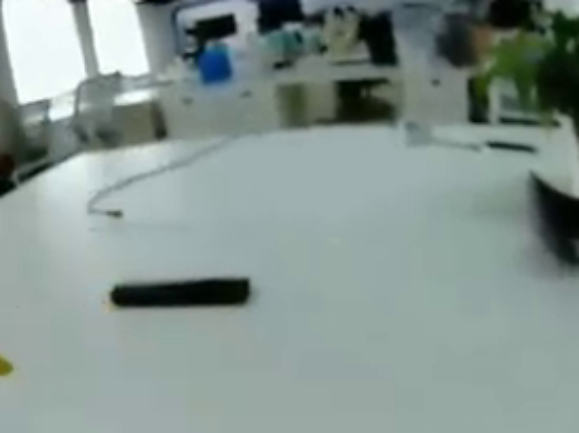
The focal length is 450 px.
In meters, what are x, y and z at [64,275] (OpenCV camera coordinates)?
(-0.287, 0.074, 0.517)

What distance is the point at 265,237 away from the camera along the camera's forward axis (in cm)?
55.7

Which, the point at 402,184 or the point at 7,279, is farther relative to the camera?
the point at 402,184

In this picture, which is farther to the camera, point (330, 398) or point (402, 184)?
point (402, 184)

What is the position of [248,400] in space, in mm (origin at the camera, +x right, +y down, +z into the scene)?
(-27, 132, 301)

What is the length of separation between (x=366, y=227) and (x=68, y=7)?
507.1 cm

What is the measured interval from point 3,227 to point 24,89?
149.78 inches

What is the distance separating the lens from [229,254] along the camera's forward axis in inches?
20.57

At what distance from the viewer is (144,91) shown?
287.6 cm

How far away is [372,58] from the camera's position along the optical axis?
3.101 metres

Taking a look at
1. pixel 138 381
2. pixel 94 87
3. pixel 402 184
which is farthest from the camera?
pixel 94 87

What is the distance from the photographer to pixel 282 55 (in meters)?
3.610

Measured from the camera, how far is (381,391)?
0.297 m

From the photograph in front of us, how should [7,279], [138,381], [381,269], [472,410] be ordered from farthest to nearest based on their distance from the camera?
[7,279] → [381,269] → [138,381] → [472,410]

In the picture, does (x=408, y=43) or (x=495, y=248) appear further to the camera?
(x=408, y=43)

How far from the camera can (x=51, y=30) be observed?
4030 millimetres

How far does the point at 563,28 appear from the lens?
45.2 centimetres

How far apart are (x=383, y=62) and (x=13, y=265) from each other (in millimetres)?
2992

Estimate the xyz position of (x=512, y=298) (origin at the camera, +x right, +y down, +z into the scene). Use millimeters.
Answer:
(211, 72, 378)

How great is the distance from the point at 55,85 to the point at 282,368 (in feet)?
15.582

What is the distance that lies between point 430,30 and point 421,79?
0.739 metres

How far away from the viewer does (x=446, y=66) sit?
254.8 cm

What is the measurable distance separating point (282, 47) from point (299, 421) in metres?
3.706
